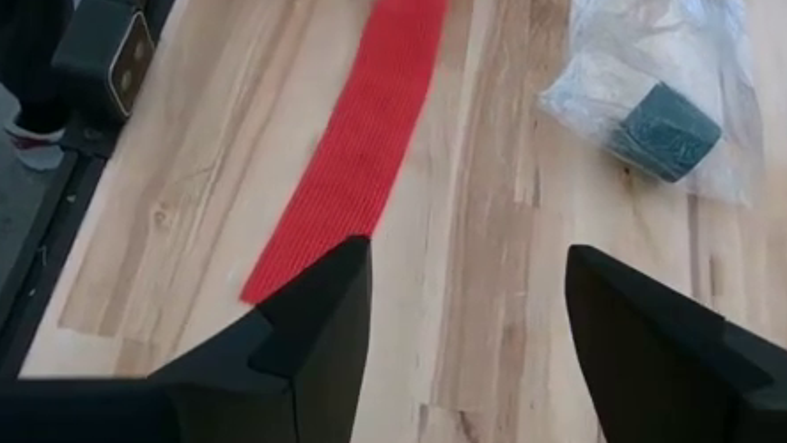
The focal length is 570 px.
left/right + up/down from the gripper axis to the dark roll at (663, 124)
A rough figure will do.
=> It's 14 cm right and 5 cm down in the gripper's frame.
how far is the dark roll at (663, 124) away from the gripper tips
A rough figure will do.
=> About 29 cm straight-line.
